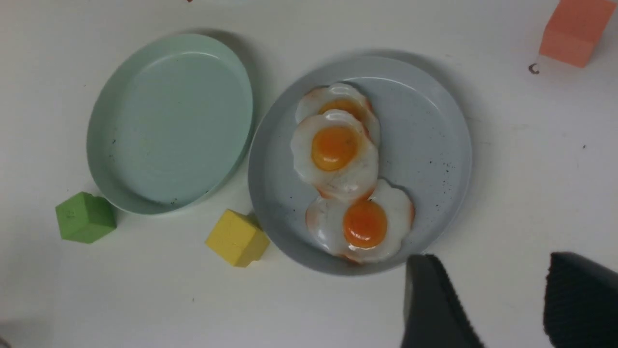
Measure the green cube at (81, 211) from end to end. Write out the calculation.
Physical size ≈ 4.8 cm
Opposite edges: (73, 196), (97, 240)
Size in pixels = sqrt((97 - 73)^2 + (240 - 196)^2) = 50 px
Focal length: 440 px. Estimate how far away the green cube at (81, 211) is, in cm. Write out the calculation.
Distance from the camera = focal length * physical size / size in pixels = 440 * 4.8 / 50 = 42.2 cm
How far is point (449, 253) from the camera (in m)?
0.334
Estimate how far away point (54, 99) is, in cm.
51.2
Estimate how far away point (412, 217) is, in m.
0.344
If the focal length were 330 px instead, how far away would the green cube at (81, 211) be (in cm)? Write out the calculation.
Distance from the camera = focal length * physical size / size in pixels = 330 * 4.8 / 50 = 31.7 cm
